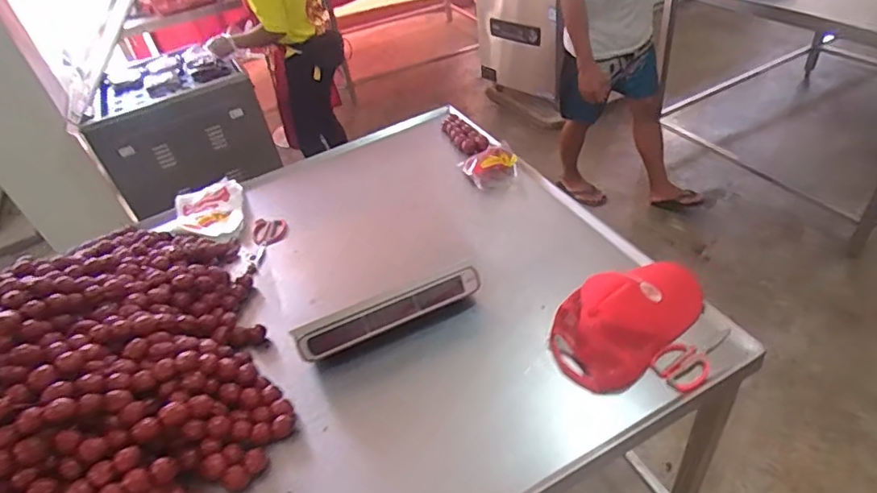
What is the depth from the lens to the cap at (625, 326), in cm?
101.2
